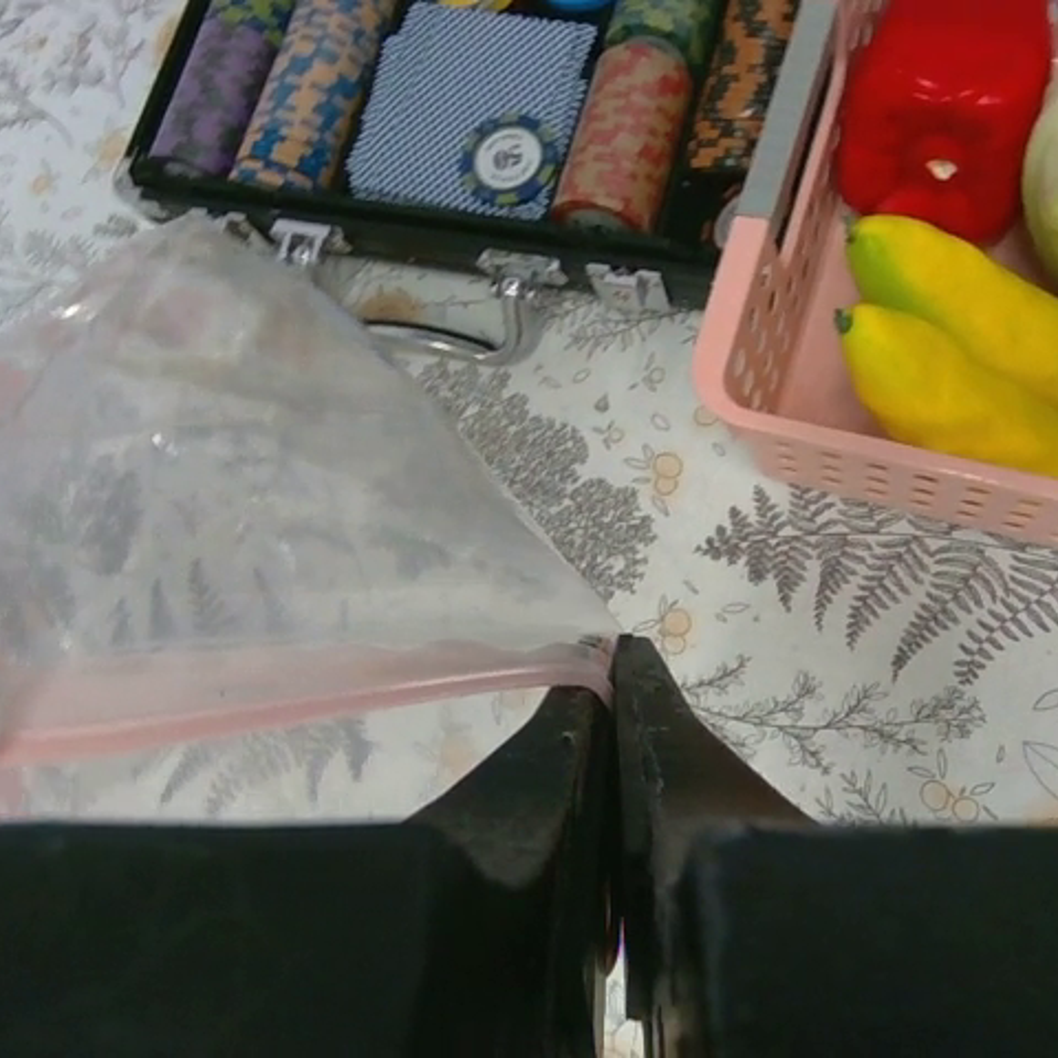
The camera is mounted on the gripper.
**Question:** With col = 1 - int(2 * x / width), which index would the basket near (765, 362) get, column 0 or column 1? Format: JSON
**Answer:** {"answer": "column 0"}

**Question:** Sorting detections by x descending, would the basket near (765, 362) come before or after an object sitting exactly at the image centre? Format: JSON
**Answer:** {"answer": "before"}

